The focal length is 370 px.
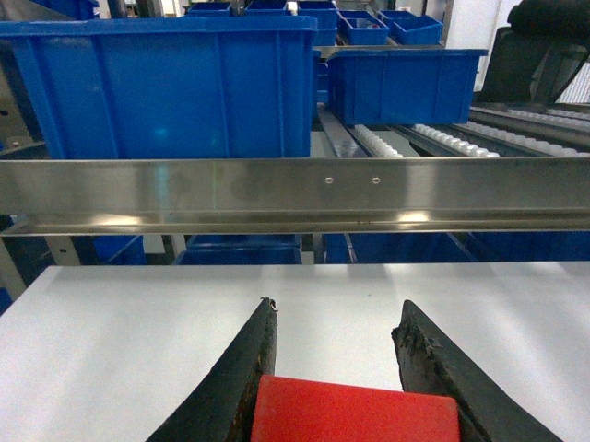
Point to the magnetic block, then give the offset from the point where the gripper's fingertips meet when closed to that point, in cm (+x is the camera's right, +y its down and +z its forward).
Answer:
(355, 412), offset (0.0, 0.8, -3.9)

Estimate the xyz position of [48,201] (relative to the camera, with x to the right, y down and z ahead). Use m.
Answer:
(-0.325, -0.039, 0.465)

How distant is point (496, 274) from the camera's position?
549mm

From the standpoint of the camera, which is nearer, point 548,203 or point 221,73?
point 221,73

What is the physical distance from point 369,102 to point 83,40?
2.098ft

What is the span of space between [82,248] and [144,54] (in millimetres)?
428

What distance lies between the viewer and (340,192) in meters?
0.458

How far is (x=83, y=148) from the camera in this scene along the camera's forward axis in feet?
1.467

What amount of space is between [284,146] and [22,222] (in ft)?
1.247

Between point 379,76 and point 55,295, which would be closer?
point 55,295

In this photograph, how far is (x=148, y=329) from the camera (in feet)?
1.519

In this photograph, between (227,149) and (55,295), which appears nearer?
(227,149)

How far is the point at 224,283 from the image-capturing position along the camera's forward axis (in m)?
0.536

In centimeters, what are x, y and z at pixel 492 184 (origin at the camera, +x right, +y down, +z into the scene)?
(23.6, -5.9, 46.3)

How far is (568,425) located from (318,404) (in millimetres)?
412

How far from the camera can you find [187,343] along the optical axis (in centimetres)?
44.2

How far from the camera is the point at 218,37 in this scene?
38.9cm

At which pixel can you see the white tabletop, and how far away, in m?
[112,342], 0.446 m

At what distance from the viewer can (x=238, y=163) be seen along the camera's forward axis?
438 millimetres
